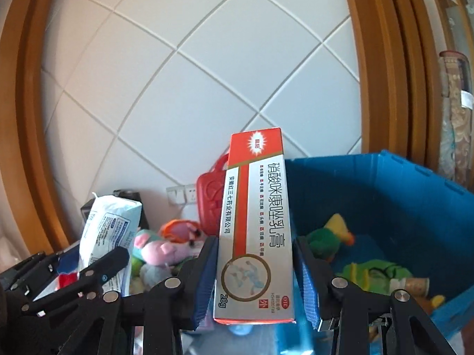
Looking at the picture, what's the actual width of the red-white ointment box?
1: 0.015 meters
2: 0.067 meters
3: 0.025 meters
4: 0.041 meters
4
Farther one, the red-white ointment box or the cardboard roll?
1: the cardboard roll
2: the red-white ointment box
1
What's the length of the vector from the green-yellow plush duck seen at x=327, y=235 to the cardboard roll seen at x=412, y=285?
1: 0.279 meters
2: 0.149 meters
1
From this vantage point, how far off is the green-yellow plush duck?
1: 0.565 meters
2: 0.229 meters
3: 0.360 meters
1
